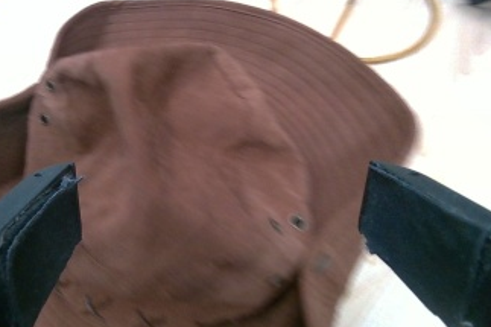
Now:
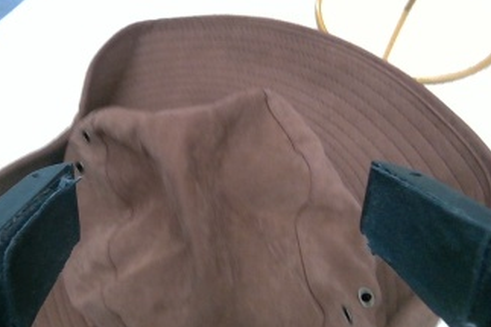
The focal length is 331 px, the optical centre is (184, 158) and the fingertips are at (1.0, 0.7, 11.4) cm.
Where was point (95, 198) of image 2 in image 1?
[57, 147]
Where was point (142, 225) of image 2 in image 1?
[95, 157]
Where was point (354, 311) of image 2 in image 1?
[286, 228]
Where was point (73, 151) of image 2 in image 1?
[39, 102]
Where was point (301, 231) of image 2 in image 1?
[240, 164]
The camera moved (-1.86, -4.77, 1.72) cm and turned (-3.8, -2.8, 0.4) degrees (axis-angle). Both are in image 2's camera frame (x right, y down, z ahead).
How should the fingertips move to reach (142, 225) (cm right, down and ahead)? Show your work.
Same point in image 1: (95, 157)
Lens distortion: small
Without the rotation = (95, 157) rotated by (3.8, 2.8, -0.4) degrees = (112, 136)
Parallax in y = 136 - 225 = -89 px
Pixels from centre = 136 - 158 = -22 px
Depth = (focal length · move down - pixels from centre · move ahead) / parallax = (331 · (-4.77) - (-22) · 1.72) / (-89) = (-1578.87 - (-37.84)) / (-89) = -1541.03 / (-89) = 17.3 cm
Right of the camera = (x - centre x) · depth / focal length = (142 - 184) · 17.3 / 331 = -2.2 cm
Down from the camera = (y - centre y) · depth / focal length = (225 - 158) · 17.3 / 331 = 3.5 cm
From the fingertips = (right, down, depth) - fingertips = (-2.2, 3.5, 17.3) - (1.0, 0.7, 11.4) = (-3.2, 2.8, 5.9) cm
Between the fingers? no
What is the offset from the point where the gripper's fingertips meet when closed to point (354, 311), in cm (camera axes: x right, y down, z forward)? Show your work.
Same point in image 1: (286, 228)
Lens distortion: small
Without the rotation = (286, 228) rotated by (3.8, 2.8, -0.4) degrees = (303, 206)
Parallax in y = 206 - 311 = -105 px
Pixels from centre = 206 - 158 = 48 px
Depth = (focal length · move down - pixels from centre · move ahead) / parallax = (331 · (-4.77) - 48 · 1.72) / (-105) = (-1578.87 - 82.56) / (-105) = -1661.43 / (-105) = 15.8 cm
Right of the camera = (x - centre x) · depth / focal length = (354 - 184) · 15.8 / 331 = 8.1 cm
Down from the camera = (y - centre y) · depth / focal length = (311 - 158) · 15.8 / 331 = 7.3 cm
From the fingertips = (right, down, depth) - fingertips = (8.1, 7.3, 15.8) - (1.0, 0.7, 11.4) = (7.1, 6.6, 4.4) cm
Between the fingers? no
